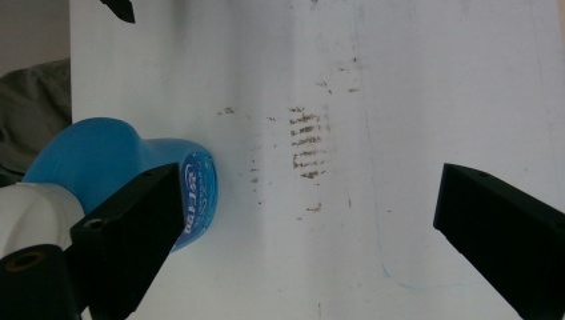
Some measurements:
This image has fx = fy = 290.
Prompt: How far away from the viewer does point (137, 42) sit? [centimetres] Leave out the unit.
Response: 30

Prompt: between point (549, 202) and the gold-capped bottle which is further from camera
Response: not in frame

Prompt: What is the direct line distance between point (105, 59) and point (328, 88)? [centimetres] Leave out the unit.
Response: 23

